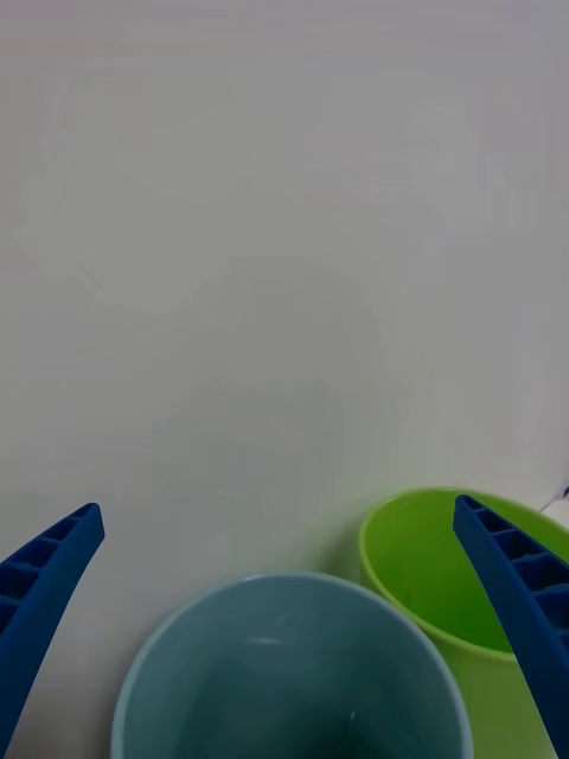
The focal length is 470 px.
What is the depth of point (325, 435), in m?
0.33
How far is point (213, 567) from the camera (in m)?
0.30
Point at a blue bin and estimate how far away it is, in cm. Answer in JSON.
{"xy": [292, 671], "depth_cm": 30.7}
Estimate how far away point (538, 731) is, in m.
0.28
